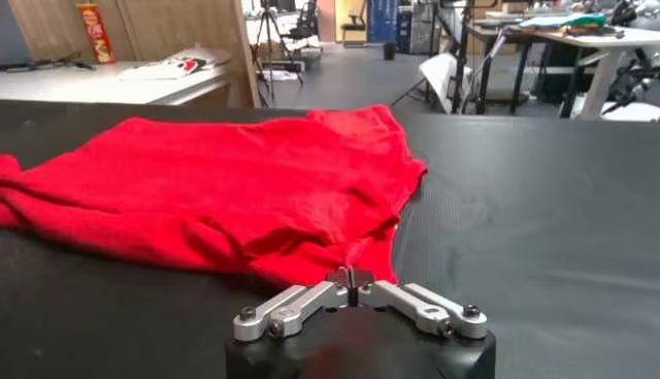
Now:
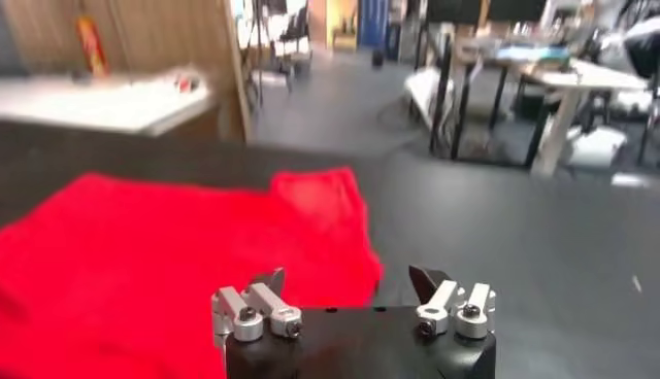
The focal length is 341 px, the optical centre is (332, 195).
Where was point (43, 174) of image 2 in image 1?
[41, 144]
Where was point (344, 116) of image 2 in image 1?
[358, 106]
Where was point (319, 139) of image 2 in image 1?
hidden
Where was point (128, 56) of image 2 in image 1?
[135, 47]
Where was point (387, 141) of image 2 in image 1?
hidden
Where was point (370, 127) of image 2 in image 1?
hidden
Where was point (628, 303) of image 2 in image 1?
out of view
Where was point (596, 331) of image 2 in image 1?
out of view
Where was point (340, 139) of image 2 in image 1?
hidden
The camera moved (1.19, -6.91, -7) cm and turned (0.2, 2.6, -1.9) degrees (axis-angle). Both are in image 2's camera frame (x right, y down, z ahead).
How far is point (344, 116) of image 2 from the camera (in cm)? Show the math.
Match in image 1: (358, 106)
Lens distortion: small
With the camera's turn undone = (358, 106) rotated by (-0.2, -2.6, 1.9) degrees = (345, 108)
Parallax in y = 108 − 116 = -8 px, too small to triangulate
Depth by eye ≈ 381.2 cm
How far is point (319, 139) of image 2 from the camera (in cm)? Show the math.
Match in image 1: hidden, so can't triangulate
Depth by eye ≈ 320.4 cm
